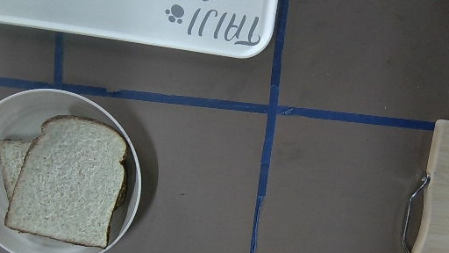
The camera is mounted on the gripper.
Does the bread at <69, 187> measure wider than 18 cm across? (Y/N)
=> N.
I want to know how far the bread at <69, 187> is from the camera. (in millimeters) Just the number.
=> 428
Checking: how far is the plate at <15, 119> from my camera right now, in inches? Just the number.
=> 18
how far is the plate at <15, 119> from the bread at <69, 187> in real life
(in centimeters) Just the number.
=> 11
